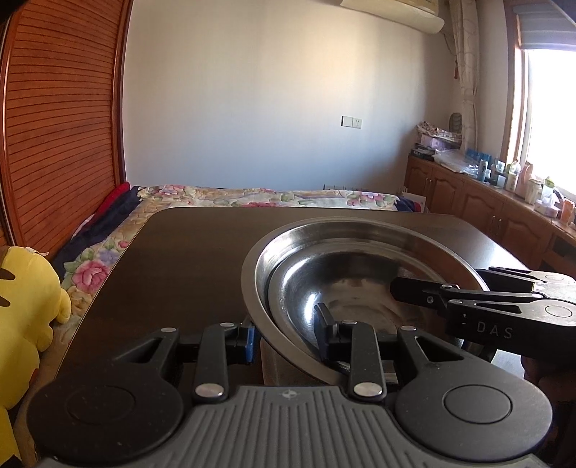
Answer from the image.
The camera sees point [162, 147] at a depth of 1.84 meters.
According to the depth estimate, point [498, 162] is 1.38 meters from the camera.
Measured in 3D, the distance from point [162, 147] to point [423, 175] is 2.11 meters.
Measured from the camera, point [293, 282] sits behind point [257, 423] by 0.14 meters.
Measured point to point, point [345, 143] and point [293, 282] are 2.08 meters apart.
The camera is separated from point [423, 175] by 1.92 meters.
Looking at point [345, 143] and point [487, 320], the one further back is point [345, 143].
